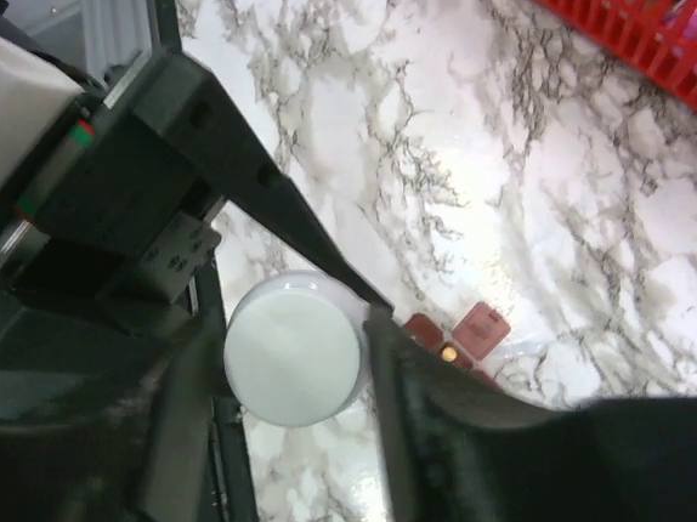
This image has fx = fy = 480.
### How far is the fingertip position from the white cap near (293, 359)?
0.9 in

